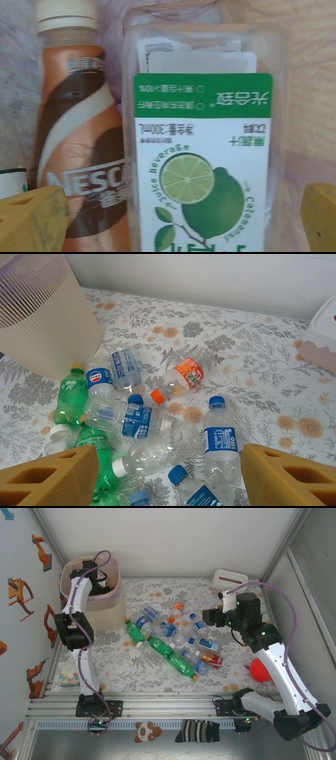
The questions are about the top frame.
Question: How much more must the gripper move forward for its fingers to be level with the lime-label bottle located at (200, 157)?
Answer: 0.021 meters.

